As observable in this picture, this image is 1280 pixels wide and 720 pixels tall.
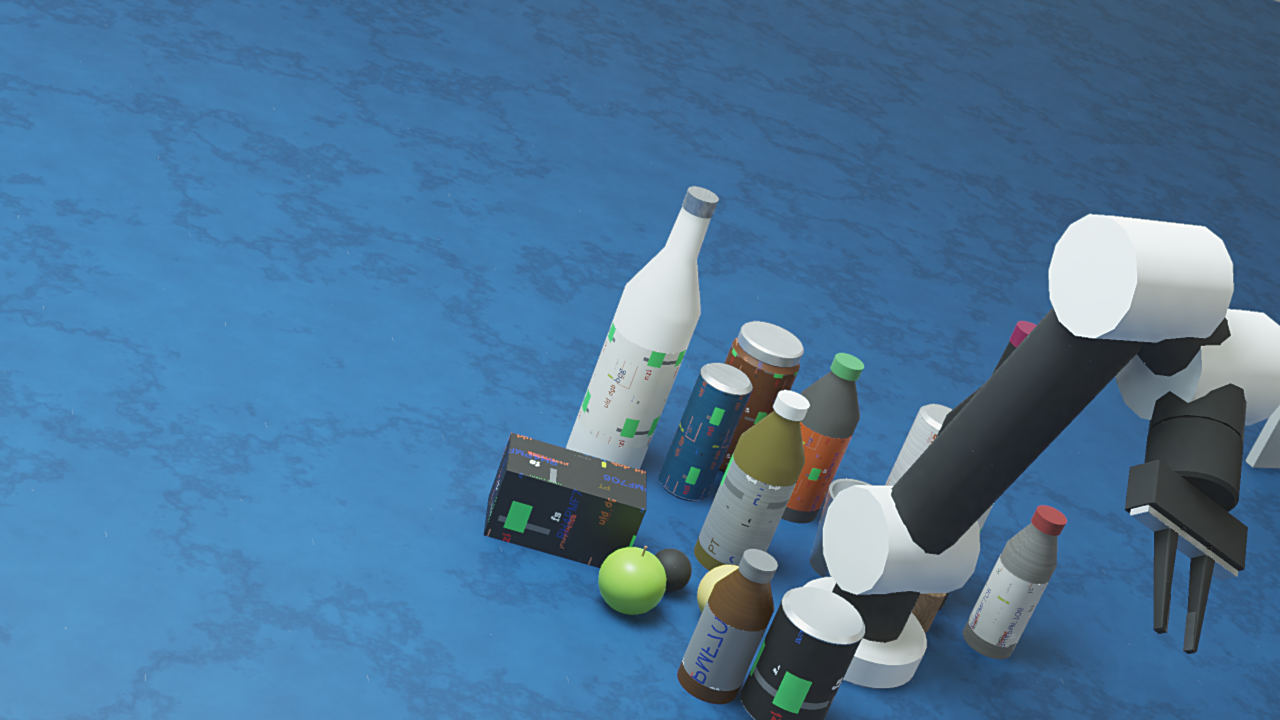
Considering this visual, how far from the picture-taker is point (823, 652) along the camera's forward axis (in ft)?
5.466

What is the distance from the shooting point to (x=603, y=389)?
1.945 metres

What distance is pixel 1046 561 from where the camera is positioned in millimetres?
1884

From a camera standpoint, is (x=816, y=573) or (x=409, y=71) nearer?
(x=816, y=573)

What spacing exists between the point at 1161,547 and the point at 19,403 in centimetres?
97.0

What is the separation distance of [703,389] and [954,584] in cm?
31.1

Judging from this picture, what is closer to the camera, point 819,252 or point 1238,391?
point 1238,391

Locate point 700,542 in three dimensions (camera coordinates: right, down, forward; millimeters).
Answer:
(57, 172, 1906)

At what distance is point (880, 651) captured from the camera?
1809 millimetres

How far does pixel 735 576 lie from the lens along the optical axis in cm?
168.5

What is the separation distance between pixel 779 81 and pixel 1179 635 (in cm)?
138.8

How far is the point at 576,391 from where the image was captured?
2.115m

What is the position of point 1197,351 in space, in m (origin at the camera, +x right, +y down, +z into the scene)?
(0.437, -0.007, 1.589)

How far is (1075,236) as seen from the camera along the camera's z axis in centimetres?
156.7

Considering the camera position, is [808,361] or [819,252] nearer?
[808,361]

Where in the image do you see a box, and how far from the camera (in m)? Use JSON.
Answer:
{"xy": [564, 502], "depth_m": 1.807}

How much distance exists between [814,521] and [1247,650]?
0.482 meters

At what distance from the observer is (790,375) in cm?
202.2
